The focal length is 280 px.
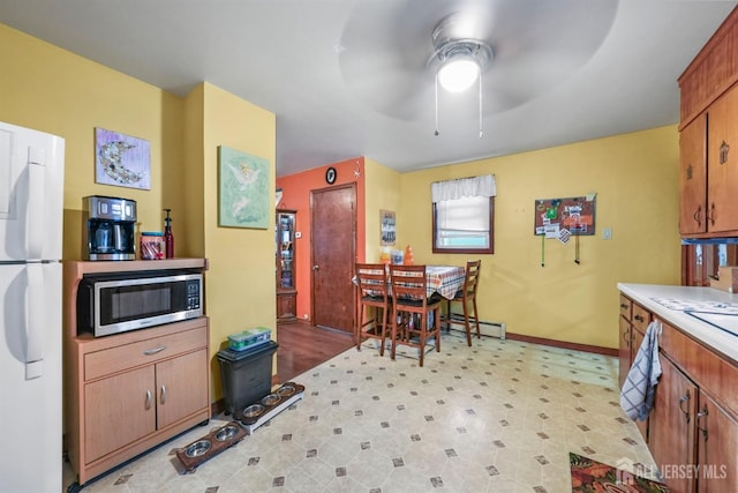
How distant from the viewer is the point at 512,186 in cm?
362

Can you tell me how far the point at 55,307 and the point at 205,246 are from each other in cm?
86

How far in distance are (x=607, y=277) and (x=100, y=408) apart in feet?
14.4

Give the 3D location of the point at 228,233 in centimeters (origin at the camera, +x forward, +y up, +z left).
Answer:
(216, 10, 109)

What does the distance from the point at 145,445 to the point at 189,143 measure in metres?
2.00

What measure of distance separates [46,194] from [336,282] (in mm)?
3026

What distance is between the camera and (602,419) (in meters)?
1.96

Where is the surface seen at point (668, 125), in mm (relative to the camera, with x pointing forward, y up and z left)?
(2760, 1203, -2972)

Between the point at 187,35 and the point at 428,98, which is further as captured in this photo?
the point at 428,98

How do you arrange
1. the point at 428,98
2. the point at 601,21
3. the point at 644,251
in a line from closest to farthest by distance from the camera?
the point at 601,21 → the point at 428,98 → the point at 644,251

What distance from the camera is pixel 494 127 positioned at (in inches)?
109

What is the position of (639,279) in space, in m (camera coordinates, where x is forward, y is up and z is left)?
(2.94, -0.35, -2.86)

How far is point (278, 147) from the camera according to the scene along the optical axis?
331 cm

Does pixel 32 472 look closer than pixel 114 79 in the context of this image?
Yes

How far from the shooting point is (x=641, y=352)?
152 cm

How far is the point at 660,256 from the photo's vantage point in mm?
2861

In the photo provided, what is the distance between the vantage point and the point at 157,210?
6.79 ft

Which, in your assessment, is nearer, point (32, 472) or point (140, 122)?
point (32, 472)

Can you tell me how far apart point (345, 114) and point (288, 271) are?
278cm

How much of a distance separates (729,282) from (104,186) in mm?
4103

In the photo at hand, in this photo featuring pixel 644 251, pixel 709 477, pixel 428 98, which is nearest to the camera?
pixel 709 477

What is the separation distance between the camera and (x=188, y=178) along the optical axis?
2152mm

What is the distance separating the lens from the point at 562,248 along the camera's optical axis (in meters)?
3.30
